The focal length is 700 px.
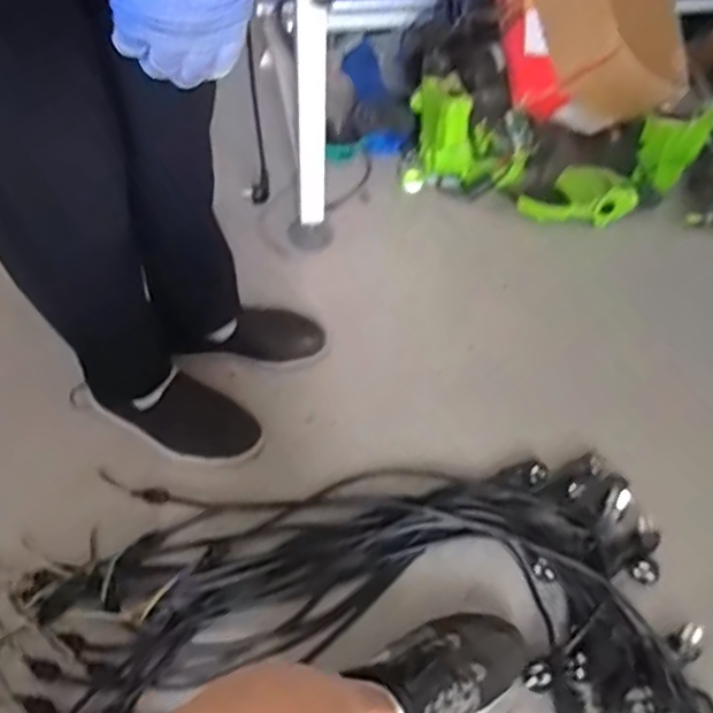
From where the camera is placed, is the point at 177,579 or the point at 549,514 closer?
the point at 177,579

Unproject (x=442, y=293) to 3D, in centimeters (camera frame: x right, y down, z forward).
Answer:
(14.4, -10.5, 117.3)

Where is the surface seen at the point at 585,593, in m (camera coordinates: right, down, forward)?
(0.271, 0.281, 0.824)

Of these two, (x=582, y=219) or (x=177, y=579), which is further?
(x=582, y=219)

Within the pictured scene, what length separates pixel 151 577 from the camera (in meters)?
0.818

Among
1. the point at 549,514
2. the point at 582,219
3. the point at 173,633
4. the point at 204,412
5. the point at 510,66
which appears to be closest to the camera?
the point at 173,633

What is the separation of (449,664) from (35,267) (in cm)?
64.0

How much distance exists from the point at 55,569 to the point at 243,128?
0.657m

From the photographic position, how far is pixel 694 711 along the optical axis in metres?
0.742

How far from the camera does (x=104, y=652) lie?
75.5cm

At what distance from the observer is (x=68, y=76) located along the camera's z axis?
66.3 centimetres

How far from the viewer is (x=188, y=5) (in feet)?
1.337

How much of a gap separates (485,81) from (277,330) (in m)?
0.569

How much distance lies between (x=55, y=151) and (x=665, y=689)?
2.807ft

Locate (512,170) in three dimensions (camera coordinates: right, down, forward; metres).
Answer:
(0.280, -0.333, 1.251)

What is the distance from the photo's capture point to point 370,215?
126.3cm

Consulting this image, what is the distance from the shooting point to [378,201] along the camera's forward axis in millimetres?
1282

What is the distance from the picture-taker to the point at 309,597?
0.820 m

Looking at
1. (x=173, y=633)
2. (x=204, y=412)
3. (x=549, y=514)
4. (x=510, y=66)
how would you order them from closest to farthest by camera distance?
(x=173, y=633) < (x=549, y=514) < (x=204, y=412) < (x=510, y=66)

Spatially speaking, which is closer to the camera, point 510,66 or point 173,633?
point 173,633

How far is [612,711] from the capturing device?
0.749 m

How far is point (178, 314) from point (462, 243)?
539 mm

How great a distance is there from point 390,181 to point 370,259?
0.634 feet
